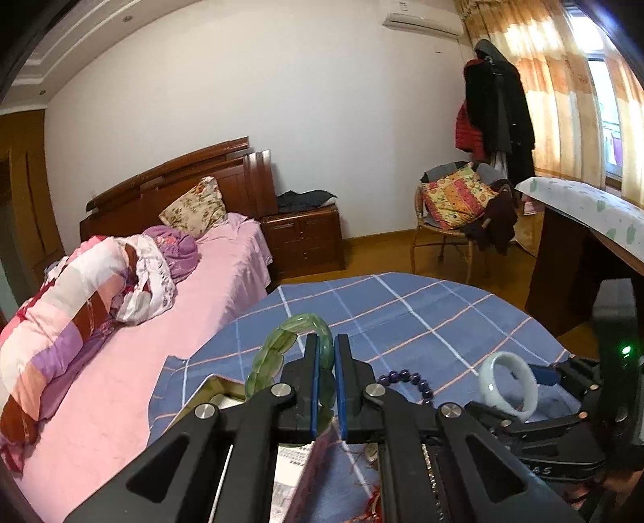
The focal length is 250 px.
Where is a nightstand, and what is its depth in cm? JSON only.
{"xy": [305, 242], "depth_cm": 168.7}
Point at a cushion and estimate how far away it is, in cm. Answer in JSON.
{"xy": [200, 209], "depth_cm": 144.2}
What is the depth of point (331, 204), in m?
1.727
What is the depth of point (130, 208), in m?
1.531
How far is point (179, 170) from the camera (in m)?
1.547
